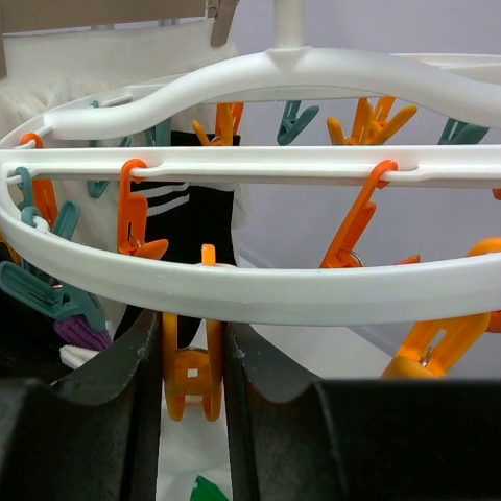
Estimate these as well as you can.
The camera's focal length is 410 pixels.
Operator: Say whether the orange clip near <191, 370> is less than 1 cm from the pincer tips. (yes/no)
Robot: no
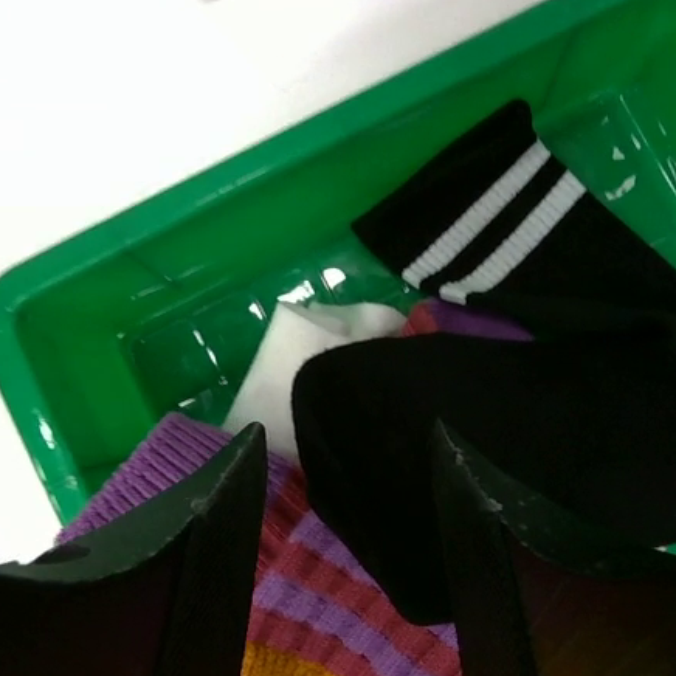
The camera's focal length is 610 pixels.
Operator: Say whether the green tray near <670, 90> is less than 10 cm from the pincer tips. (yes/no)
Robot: no
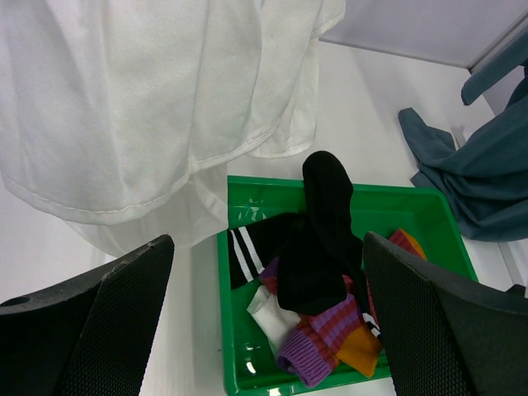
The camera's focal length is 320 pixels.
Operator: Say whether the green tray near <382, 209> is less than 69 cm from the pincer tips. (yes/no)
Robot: yes
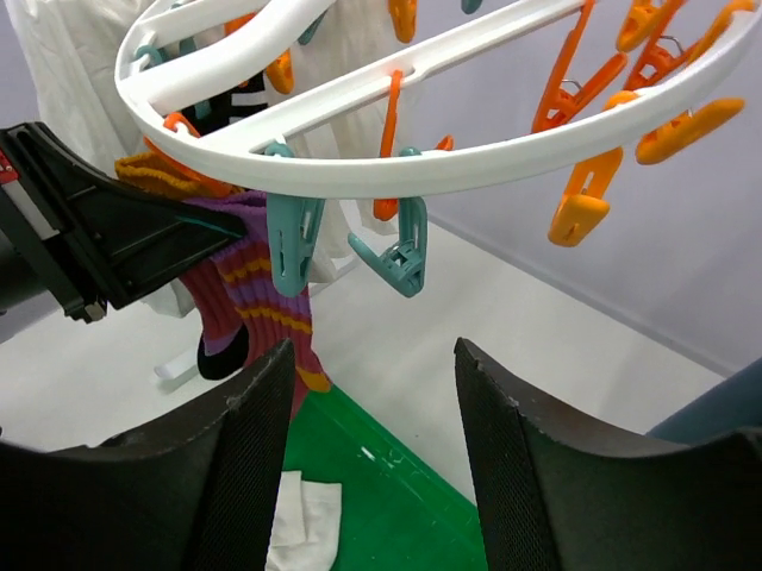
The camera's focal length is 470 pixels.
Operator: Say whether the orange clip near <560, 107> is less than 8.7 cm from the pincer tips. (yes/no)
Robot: no
